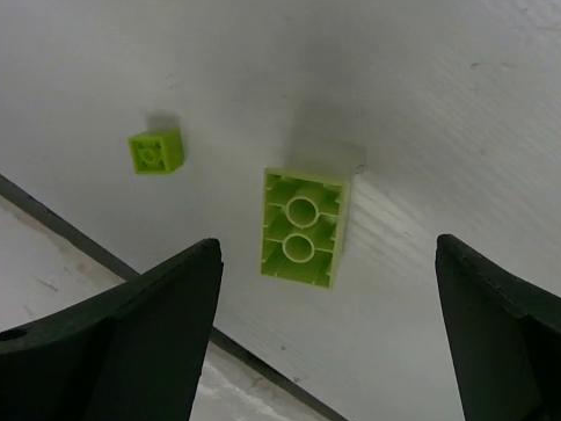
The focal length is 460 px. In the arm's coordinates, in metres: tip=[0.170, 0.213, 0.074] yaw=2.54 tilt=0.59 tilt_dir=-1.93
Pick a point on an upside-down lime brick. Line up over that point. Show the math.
Upside-down lime brick: pixel (304, 226)
Where the gripper would land: (343, 213)
Gap right in the image: about -0.015 m
Gap up in the image: about -0.005 m
Image right, in the arm's axes = (cos(yaw), sin(yaw)) = (cos(2.54), sin(2.54)) = (-0.824, 0.566)
Image up, in the arm's axes = (-sin(yaw), cos(yaw)) = (-0.566, -0.824)
Move = gap right * image right + gap up * image up = -0.015 * (-0.824, 0.566) + (-0.005) * (-0.566, -0.824) = (0.015, -0.004) m
Goal = tip + move = (0.170, 0.213) + (0.015, -0.004) = (0.185, 0.209) m
Length of the move = sqrt(0.015^2 + (-0.004)^2) = 0.016 m
Lined up before the move (within 0.02 m)? 0.016 < 0.02, so yes
